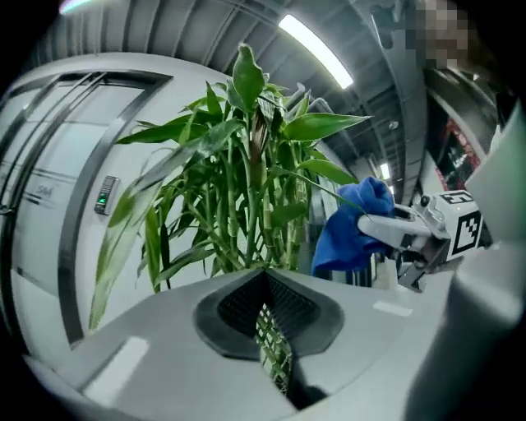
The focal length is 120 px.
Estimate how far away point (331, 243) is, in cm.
17.8
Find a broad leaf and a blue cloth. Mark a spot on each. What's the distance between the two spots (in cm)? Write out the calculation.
Broad leaf: at (282, 214), depth ≈ 23.6 cm
Blue cloth: at (342, 247), depth ≈ 16.4 cm
Difference in the image plane ≈ 9.5 cm
Depth difference = 23.6 − 16.4 = 7.2 cm
Straight-line distance = √(difference in the image plane² + depth difference²) = √(9.5² + 7.2²) = 11.9 cm
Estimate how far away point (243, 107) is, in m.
0.242
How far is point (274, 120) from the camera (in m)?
0.215
